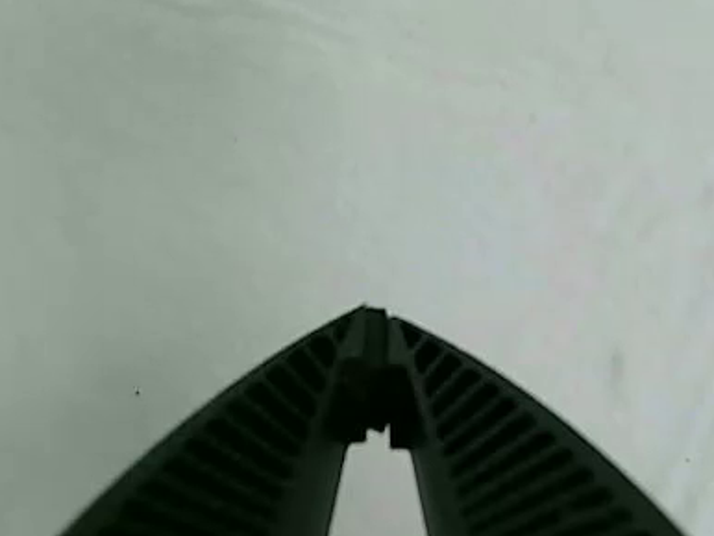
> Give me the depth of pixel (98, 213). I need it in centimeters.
25.2 cm
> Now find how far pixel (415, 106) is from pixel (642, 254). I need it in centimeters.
7.2 cm
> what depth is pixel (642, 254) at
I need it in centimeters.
21.1 cm
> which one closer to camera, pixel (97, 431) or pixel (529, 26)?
Pixel (529, 26)
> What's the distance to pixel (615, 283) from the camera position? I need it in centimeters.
21.4 cm
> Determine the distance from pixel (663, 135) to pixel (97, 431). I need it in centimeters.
18.2 cm
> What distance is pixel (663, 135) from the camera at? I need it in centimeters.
20.7 cm
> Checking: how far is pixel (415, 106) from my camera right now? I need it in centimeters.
22.4 cm
